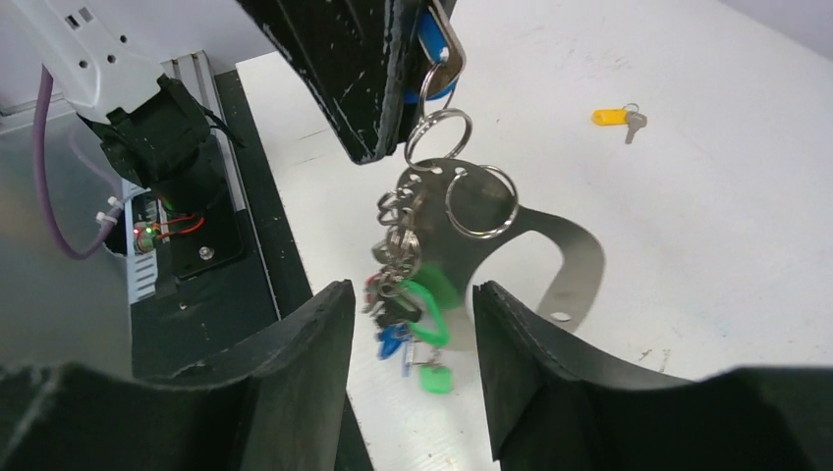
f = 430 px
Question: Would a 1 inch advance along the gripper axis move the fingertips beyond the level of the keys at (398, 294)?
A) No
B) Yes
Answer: B

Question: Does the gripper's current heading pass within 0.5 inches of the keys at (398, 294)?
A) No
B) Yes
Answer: A

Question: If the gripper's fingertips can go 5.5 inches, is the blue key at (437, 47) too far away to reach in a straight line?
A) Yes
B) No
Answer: B

